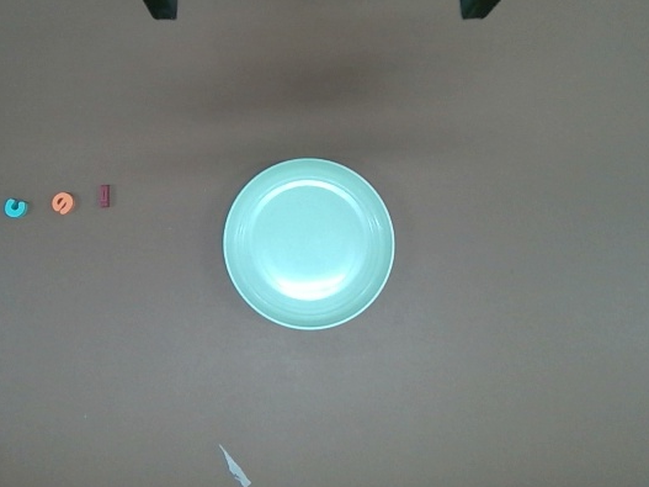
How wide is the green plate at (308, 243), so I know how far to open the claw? 19.8 cm
